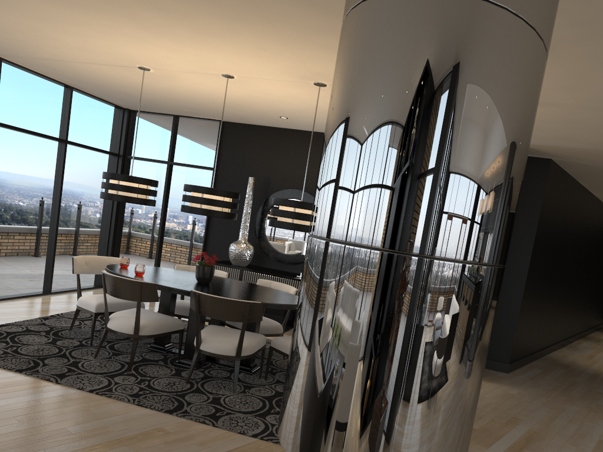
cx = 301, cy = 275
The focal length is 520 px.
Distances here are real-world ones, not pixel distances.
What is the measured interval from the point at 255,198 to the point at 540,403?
4.45 meters

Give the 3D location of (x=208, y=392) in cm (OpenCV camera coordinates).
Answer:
(-76, 95, 425)

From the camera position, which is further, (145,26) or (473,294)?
(145,26)

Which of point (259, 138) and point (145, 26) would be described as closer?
point (145, 26)

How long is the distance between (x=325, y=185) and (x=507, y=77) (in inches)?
19.8

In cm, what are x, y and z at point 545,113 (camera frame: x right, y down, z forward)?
(208, -138, 442)

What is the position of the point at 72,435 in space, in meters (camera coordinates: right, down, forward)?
(-1.41, 0.98, 3.20)

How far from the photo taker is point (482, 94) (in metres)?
1.21

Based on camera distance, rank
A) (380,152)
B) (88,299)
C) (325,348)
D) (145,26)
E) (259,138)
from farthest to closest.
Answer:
(259,138), (88,299), (145,26), (325,348), (380,152)

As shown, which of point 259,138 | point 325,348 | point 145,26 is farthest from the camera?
point 259,138

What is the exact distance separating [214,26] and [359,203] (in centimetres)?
290

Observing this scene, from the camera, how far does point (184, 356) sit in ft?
15.9

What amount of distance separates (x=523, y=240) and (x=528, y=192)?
1.97 feet

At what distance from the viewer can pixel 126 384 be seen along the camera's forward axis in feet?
13.5

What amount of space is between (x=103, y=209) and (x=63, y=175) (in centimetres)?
103

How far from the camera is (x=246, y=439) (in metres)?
3.52

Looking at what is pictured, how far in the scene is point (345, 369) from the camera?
127 centimetres

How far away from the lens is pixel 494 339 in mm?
6673

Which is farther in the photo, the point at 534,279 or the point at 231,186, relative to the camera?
the point at 231,186

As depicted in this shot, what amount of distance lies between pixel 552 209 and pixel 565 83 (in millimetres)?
3647

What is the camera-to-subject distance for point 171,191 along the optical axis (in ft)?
25.4

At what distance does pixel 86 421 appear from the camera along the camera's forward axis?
341cm

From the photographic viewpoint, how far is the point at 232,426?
3.65m
